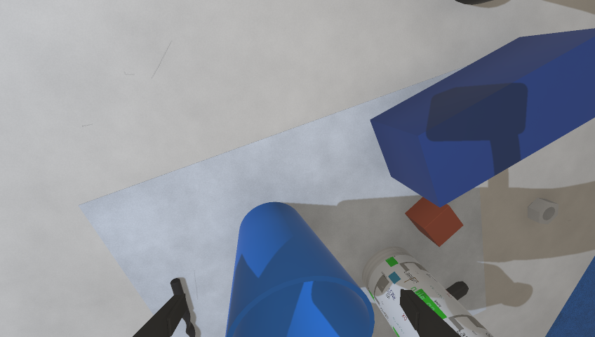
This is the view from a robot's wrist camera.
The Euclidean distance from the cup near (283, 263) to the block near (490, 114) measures 16.8 cm.
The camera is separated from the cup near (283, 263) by 15.3 cm.
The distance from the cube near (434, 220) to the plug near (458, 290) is 13.0 cm.
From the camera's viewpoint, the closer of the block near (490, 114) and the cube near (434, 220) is the block.
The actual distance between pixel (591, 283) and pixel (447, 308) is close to 231.5 cm.
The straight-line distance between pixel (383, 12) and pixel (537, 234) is 32.5 cm.
